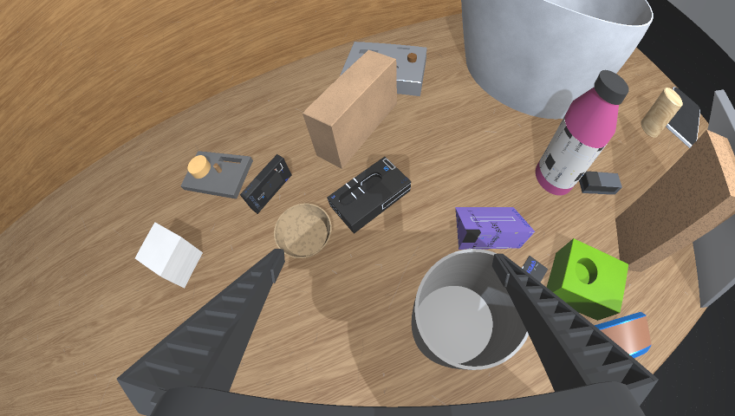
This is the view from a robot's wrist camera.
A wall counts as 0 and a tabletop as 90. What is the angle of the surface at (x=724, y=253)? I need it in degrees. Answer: 33
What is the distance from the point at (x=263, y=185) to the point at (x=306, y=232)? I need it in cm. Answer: 6.7
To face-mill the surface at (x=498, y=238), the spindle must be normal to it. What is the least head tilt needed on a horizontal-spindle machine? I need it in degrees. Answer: 0
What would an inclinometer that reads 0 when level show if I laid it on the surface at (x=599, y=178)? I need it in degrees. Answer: 0
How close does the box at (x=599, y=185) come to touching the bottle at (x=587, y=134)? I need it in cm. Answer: 0.8
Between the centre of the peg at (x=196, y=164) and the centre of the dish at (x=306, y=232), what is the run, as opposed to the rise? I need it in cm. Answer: 16.8
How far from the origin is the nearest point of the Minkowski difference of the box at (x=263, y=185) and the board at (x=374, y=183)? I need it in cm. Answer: 6.2
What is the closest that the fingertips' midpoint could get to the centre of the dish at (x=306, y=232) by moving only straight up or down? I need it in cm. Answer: 11.4
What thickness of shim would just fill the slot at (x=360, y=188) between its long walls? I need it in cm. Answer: 1.4
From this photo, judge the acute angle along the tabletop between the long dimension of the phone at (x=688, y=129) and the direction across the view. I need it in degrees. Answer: 45
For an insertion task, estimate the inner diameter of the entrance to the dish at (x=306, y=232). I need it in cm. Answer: 5.6
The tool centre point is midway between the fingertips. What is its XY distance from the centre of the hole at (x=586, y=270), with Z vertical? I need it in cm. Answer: 18.0
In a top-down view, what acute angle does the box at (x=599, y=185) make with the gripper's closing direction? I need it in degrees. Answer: 2
